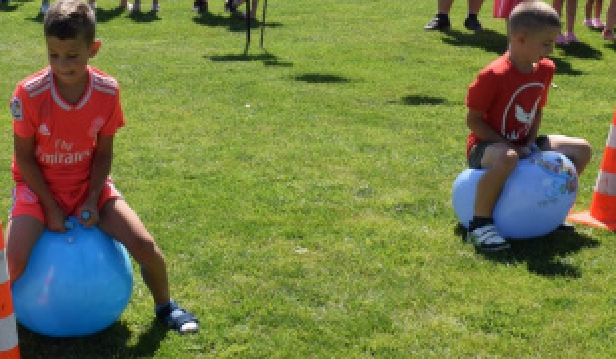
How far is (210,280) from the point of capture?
558 centimetres

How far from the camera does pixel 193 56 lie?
11.1 meters

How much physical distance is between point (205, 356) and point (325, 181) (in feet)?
8.60

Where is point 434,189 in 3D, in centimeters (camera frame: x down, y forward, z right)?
(6, 718, 76)

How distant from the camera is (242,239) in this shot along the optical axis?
6.17m

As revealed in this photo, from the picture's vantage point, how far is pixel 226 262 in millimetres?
5793

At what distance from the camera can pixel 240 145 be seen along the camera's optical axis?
8.00 meters

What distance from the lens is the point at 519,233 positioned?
621cm

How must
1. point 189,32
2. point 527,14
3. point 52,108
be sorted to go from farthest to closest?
point 189,32 → point 527,14 → point 52,108

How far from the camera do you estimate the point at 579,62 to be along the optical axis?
37.2 feet

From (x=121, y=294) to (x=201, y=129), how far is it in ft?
11.8

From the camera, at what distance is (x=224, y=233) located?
20.5 feet

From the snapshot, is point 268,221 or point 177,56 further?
point 177,56

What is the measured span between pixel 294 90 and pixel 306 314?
4729 millimetres

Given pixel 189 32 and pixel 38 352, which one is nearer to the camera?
pixel 38 352

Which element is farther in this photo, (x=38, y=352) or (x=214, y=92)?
(x=214, y=92)

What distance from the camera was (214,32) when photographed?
12.5 m

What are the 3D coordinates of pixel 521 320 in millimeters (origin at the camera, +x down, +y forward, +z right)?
(610, 5249, 929)

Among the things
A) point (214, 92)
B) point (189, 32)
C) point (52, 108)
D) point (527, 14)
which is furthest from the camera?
point (189, 32)

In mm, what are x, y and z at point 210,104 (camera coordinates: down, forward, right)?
(-591, 9177, -763)

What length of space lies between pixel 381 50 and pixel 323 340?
6.98 metres

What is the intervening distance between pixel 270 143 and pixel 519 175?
7.79 feet

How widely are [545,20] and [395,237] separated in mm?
1368
